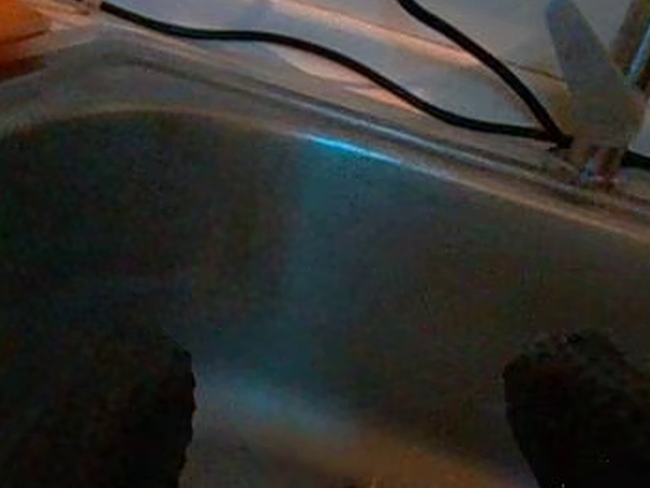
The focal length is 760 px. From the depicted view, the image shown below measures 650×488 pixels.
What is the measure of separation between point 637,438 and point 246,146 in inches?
11.22

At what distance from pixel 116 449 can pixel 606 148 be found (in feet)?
1.127

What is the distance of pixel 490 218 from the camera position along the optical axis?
32.9 centimetres

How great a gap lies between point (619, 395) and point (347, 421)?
30.4cm

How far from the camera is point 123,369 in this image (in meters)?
0.082

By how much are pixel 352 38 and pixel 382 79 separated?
0.094ft

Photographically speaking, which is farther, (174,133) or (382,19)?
(382,19)

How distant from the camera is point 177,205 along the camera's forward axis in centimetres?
34.2

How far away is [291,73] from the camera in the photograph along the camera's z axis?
0.416 m

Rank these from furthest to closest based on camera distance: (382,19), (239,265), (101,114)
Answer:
(382,19)
(239,265)
(101,114)

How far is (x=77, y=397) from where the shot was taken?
77 mm

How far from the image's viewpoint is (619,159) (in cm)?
37.3

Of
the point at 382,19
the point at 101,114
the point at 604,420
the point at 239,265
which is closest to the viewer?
the point at 604,420

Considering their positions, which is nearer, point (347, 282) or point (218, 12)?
point (347, 282)

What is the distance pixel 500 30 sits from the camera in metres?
0.402

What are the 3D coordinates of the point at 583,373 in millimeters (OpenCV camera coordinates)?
(30, 15, 86)

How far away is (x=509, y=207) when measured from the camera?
12.97 inches

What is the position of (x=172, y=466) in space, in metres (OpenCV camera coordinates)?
(-0.018, 0.027, 0.088)

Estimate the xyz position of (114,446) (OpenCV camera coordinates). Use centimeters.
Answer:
(-2.0, 1.9, 7.0)

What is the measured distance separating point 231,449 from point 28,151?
7.07 inches

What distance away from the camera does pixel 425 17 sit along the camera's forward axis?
411 mm

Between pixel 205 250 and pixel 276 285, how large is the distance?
38 mm

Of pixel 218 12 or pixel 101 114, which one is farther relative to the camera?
pixel 218 12
